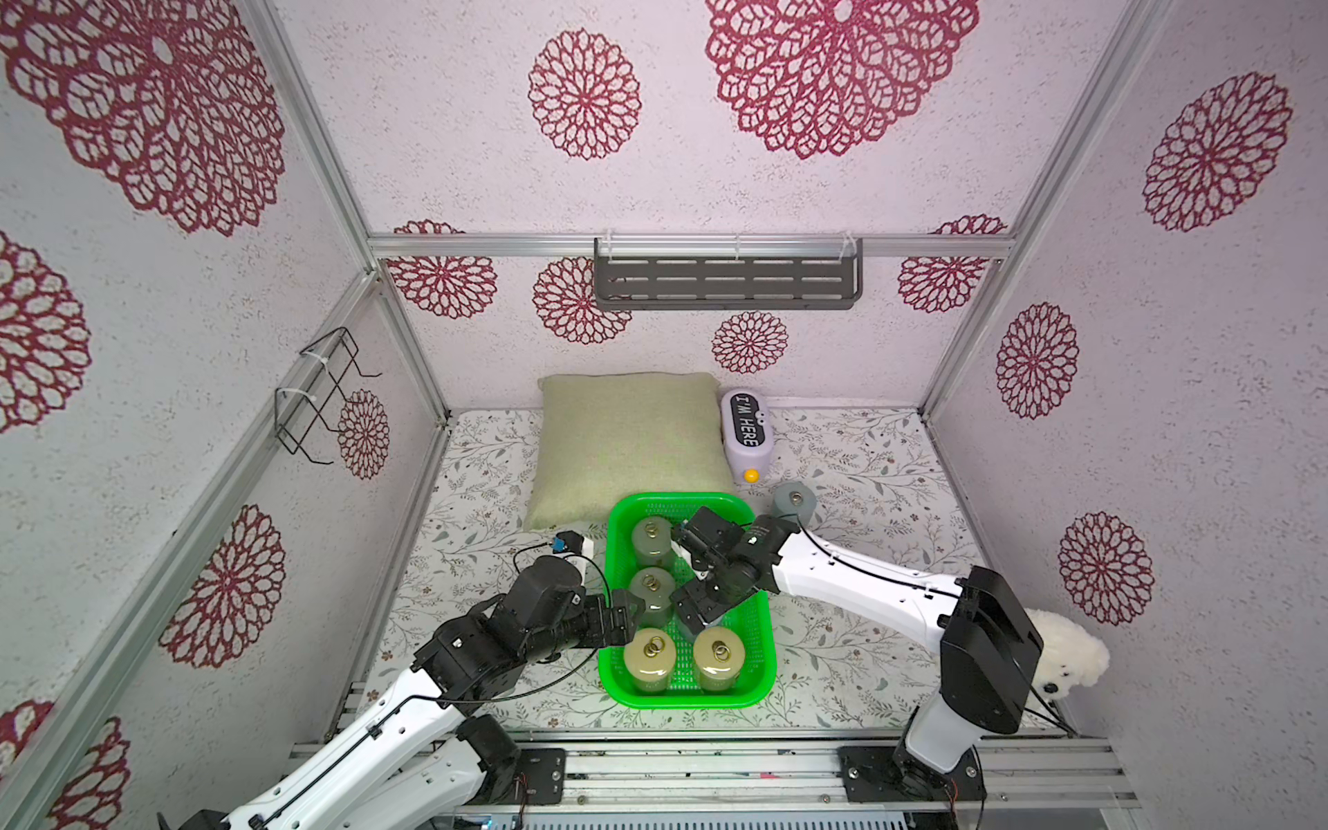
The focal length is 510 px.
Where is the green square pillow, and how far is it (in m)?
(653, 434), 1.019 m
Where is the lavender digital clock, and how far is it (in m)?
(747, 418), 1.081 m
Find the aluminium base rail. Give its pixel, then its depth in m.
(693, 768), 0.769 m
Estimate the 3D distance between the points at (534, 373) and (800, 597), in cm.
75.9
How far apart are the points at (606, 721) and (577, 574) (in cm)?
36.5
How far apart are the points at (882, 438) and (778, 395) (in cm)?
26.1
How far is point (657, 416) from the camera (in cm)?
104.6
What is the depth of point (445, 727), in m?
0.487
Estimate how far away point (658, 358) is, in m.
1.180
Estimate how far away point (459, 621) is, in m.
0.526
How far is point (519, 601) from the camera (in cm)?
53.7
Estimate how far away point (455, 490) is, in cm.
109.6
